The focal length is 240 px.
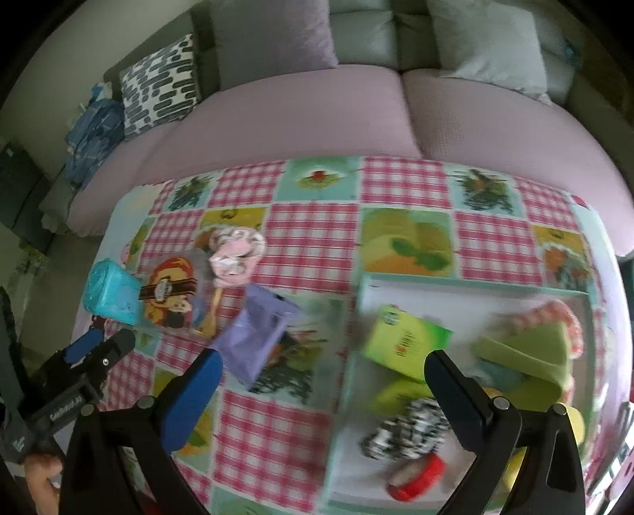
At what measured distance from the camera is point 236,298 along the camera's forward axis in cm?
28.2

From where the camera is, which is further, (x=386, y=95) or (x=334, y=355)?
(x=386, y=95)

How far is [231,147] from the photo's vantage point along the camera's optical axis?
434 millimetres

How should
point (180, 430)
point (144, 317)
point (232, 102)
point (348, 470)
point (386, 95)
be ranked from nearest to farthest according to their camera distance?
point (180, 430) → point (348, 470) → point (144, 317) → point (386, 95) → point (232, 102)

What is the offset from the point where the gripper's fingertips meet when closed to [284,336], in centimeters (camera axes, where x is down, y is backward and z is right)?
(2.4, -12.2, -4.0)

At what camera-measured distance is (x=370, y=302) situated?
0.244 m

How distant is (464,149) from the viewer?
328mm

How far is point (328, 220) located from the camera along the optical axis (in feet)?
0.980

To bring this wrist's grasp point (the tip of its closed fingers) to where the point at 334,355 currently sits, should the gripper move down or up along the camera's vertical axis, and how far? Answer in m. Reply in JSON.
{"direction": "down", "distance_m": 0.039}

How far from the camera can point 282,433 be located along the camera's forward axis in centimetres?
20.9

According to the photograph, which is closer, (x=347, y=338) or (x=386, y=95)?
(x=347, y=338)

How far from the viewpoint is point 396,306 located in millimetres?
235

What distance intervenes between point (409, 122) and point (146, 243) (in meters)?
0.575

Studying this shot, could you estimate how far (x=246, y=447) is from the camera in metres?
0.207

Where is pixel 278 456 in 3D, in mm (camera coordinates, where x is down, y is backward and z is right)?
(181, -200, -44)

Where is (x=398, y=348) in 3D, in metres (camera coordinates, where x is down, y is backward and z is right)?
(0.054, -0.178, 0.060)

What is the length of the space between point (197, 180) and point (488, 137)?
56.3 centimetres

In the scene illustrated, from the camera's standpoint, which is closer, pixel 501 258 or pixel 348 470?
pixel 348 470

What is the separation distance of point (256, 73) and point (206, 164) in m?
0.436

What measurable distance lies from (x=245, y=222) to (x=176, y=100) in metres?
0.801

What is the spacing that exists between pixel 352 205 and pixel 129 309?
0.357 metres

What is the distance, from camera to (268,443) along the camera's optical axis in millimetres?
206

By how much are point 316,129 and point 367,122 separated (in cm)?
9.8

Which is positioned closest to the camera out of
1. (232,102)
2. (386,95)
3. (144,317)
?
(144,317)

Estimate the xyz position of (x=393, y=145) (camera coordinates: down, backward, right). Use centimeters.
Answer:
(-23.5, -36.8, 12.6)

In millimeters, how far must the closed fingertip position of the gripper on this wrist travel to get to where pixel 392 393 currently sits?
102

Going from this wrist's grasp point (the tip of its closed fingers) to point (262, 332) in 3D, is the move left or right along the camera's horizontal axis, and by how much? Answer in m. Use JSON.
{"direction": "left", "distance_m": 0.061}
